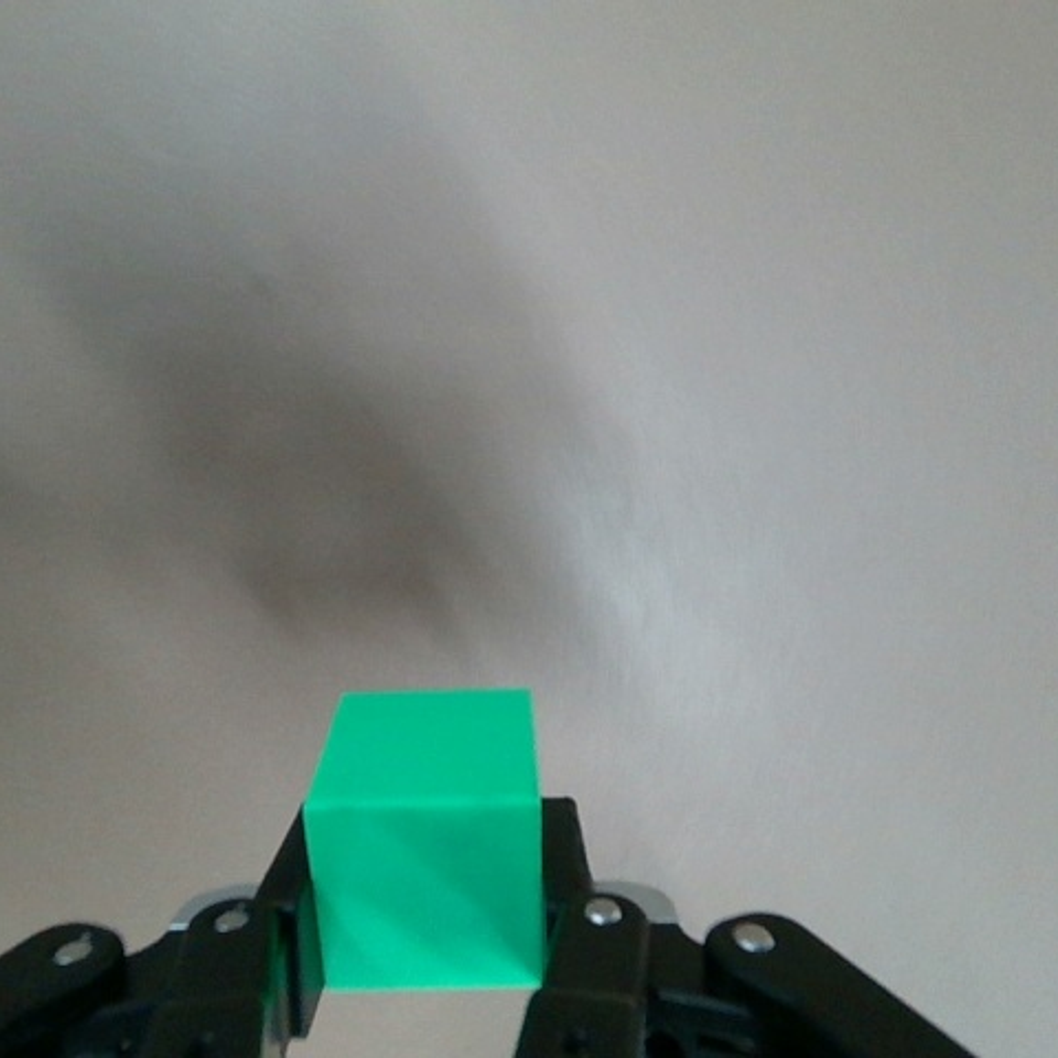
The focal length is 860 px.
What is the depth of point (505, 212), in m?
0.230
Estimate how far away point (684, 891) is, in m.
0.256
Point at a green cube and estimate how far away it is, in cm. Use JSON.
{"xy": [424, 814], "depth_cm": 12.1}
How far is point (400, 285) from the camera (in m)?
0.233
